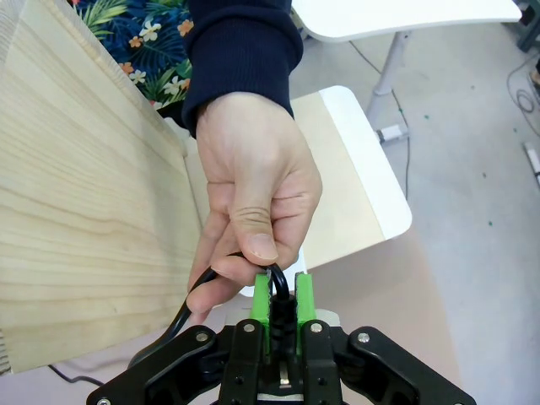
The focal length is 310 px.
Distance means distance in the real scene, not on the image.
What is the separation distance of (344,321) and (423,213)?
3.565ft

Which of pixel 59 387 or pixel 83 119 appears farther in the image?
pixel 59 387

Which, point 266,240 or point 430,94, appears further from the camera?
point 430,94

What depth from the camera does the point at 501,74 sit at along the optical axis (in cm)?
139.3

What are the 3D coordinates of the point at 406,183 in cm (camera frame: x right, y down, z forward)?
(61.5, -12.1, 129.6)

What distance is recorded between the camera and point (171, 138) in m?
0.33

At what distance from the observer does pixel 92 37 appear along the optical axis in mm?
167

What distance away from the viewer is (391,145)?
52.98 inches

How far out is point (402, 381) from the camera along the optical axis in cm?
7.5

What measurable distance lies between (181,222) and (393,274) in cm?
26.0

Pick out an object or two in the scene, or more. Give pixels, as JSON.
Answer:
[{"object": "cord", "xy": [180, 319]}]

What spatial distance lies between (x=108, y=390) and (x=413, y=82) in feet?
5.68

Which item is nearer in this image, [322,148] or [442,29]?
[322,148]

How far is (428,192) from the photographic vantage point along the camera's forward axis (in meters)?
1.27

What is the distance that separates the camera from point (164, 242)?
0.22m

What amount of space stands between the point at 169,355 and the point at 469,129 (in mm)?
1701

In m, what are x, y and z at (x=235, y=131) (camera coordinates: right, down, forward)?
(-0.020, -0.045, 0.172)

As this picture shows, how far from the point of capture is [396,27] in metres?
0.46
